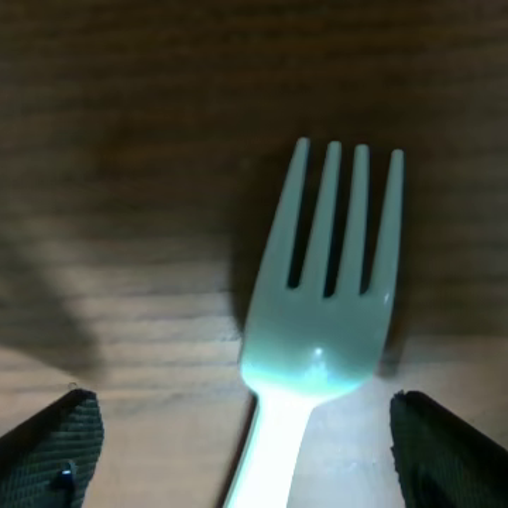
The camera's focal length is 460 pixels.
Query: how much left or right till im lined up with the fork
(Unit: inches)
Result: 0.5 inches to the right
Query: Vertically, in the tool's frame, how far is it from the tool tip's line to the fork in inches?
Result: 1.1 inches up
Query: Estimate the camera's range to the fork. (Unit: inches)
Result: 3.0 inches
